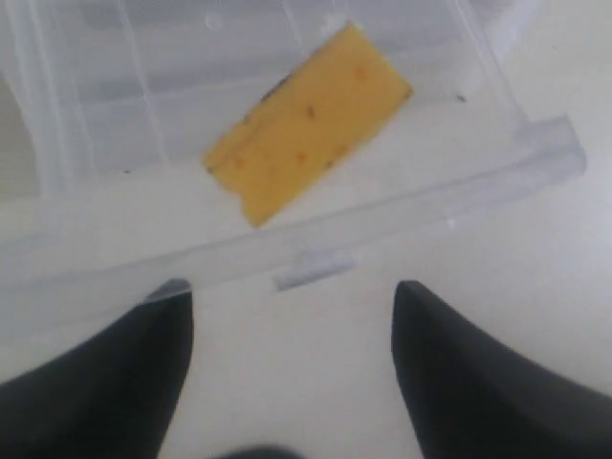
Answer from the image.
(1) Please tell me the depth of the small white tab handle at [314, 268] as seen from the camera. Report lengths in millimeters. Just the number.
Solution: 333
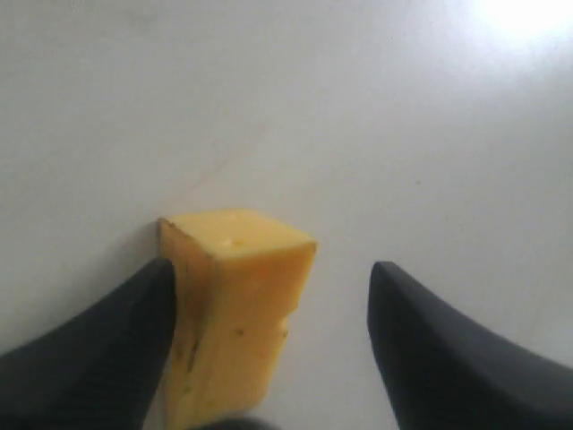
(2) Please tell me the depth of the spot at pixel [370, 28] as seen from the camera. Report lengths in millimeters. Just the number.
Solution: 218
